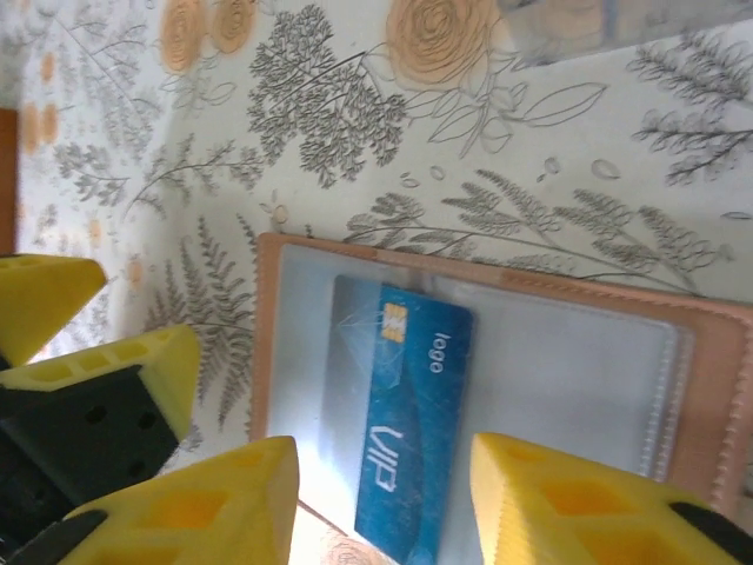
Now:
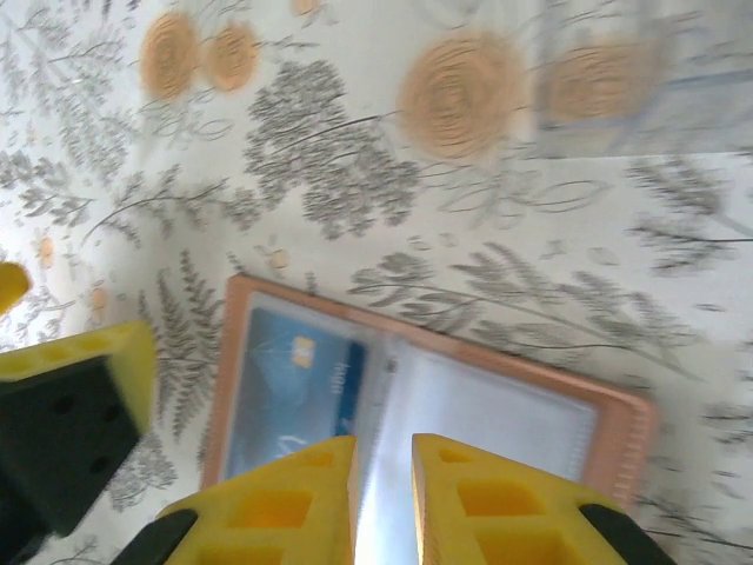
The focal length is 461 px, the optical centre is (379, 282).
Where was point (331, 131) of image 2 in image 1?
[322, 75]
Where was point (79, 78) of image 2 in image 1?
[115, 65]
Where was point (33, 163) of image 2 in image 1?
[83, 151]
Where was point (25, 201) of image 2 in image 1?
[79, 188]
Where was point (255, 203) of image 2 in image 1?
[258, 160]
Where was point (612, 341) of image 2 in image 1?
[620, 269]
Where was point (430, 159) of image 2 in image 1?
[416, 88]
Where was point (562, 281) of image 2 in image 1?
[560, 204]
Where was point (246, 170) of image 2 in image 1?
[250, 128]
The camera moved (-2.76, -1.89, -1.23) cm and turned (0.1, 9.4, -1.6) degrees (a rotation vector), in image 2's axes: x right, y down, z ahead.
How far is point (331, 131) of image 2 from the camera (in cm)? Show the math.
In image 1: (322, 75)
Lens distortion: small
Without the rotation = (322, 75) rotated by (-0.1, -9.4, 1.6) degrees = (249, 66)
Disparity in x = 249 - 331 = -82 px
Pixels from centre = 249 - 379 = -130 px
Depth = (focal length * move right - pixels from centre * move ahead) / disparity = (461 * (-2.76) - (-130) * (-1.23)) / (-82) = (-1272.36 - 159.9) / (-82) = -1432.26 / (-82) = 17.5 cm
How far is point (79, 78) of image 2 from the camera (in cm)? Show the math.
In image 1: (115, 65)
Lens distortion: small
Without the rotation = (115, 65) rotated by (-0.1, -9.4, 1.6) degrees = (11, 31)
Disparity in x = 11 - 79 = -68 px
Pixels from centre = 11 - 379 = -368 px
Depth = (focal length * move right - pixels from centre * move ahead) / disparity = (461 * (-2.76) - (-368) * (-1.23)) / (-68) = (-1272.36 - 452.64) / (-68) = -1725 / (-68) = 25.4 cm
